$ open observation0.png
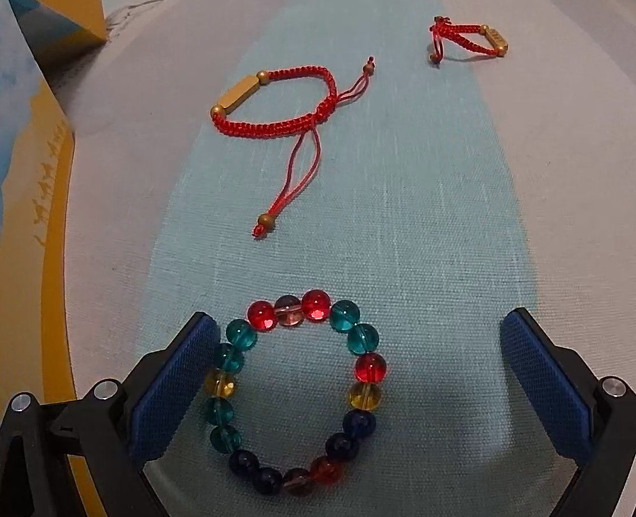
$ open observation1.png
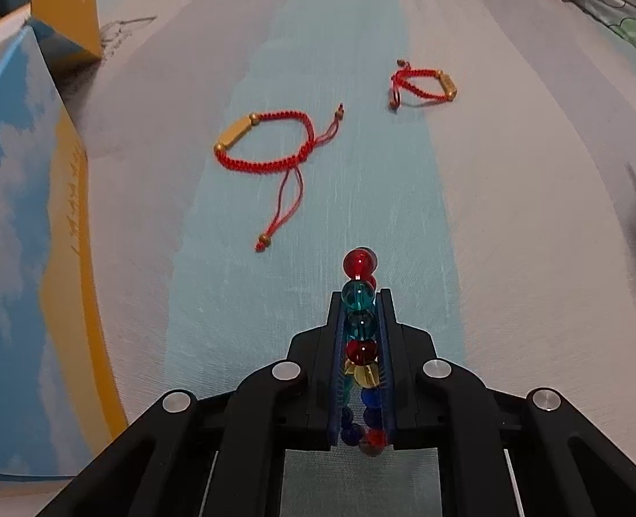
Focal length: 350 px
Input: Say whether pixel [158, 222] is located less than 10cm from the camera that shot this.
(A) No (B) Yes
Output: (A)
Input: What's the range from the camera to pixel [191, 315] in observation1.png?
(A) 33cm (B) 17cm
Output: (B)
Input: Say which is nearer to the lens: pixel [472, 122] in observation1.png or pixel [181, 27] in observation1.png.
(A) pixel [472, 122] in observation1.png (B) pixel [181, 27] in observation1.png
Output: (A)
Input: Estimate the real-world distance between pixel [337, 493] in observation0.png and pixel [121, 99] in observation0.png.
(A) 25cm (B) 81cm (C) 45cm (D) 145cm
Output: (A)
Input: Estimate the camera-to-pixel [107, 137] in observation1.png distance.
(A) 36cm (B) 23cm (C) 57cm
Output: (B)
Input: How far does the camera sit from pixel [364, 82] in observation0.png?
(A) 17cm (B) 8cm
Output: (A)
